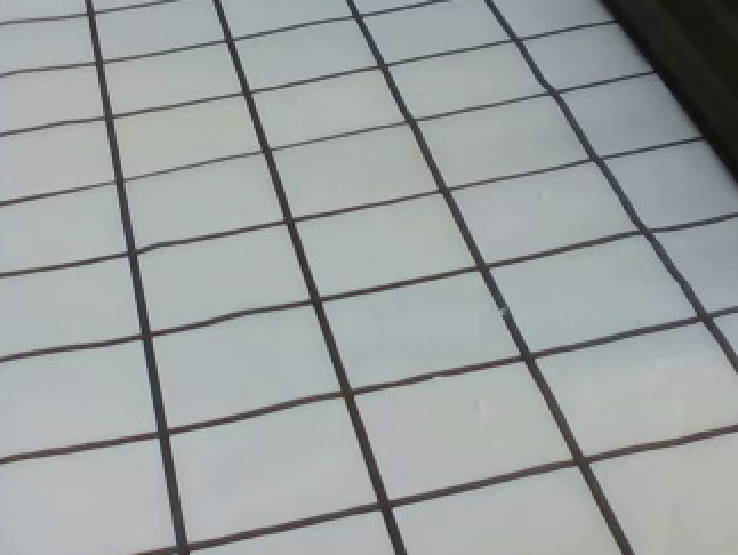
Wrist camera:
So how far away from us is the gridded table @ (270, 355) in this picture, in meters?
The gridded table @ (270, 355) sits about 0.362 m away.
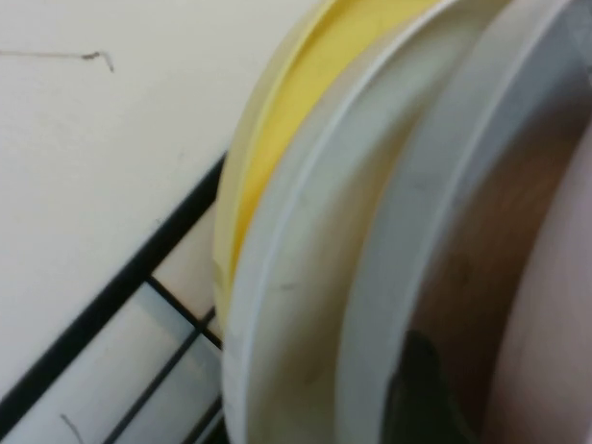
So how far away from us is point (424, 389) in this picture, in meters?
Point (424, 389) sits about 0.088 m away.
